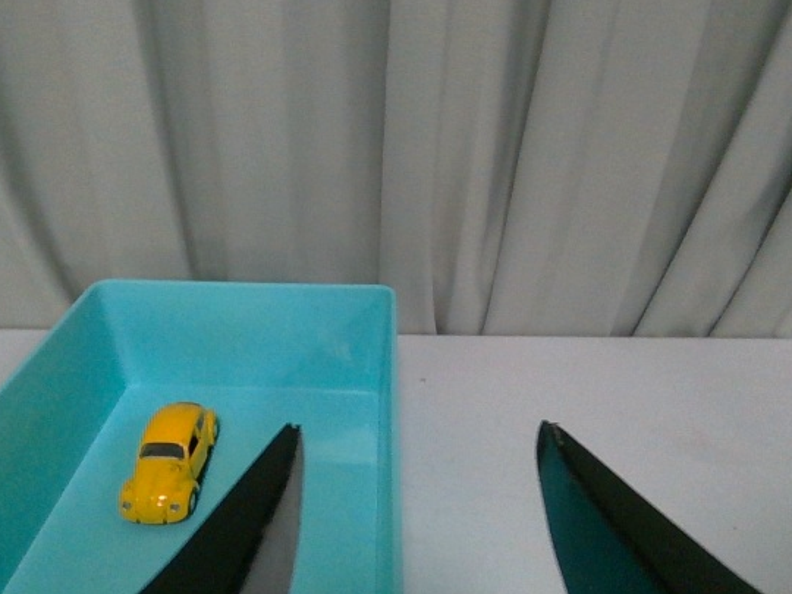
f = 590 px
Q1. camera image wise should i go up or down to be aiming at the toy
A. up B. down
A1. B.

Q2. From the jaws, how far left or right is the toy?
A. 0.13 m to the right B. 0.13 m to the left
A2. B.

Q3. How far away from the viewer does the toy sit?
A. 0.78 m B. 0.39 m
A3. B.

